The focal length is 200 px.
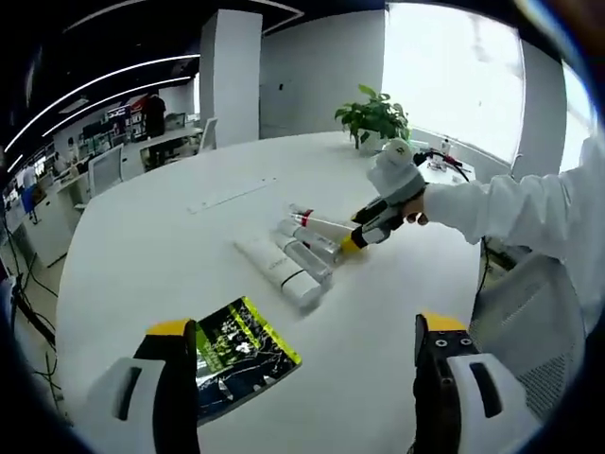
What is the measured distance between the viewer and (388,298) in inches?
10.44

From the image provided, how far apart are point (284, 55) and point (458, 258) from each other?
3.812 meters

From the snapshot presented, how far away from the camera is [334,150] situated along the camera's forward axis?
3.099 ft

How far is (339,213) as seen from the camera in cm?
45.3

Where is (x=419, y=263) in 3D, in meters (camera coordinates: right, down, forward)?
(0.209, 0.067, 0.325)

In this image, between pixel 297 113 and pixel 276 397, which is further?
pixel 297 113

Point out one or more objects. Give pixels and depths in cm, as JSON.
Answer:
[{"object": "potted plant", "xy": [371, 113], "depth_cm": 81.3}, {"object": "table", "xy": [142, 246], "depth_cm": 32.1}, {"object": "green foil packet", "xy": [241, 359], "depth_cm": 18.2}]

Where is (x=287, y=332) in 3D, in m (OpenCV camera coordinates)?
(-0.022, 0.129, 0.222)

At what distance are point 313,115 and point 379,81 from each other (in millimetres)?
1185

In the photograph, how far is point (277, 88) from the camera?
293.3cm

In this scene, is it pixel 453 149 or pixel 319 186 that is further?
pixel 453 149

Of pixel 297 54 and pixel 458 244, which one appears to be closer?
pixel 458 244

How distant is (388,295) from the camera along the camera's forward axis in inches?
10.64

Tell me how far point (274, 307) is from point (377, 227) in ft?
0.589

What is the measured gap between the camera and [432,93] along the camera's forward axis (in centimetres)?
158.1

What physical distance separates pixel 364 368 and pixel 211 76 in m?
3.215

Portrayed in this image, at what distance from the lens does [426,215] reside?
0.249 meters

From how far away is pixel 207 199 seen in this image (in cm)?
48.7
